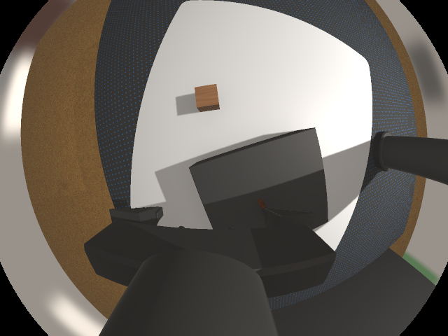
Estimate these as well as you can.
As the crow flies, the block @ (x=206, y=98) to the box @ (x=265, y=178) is 12 cm.
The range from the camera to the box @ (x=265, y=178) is 16 cm.
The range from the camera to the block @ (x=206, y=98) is 17 cm.
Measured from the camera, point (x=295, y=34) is 17 cm away.
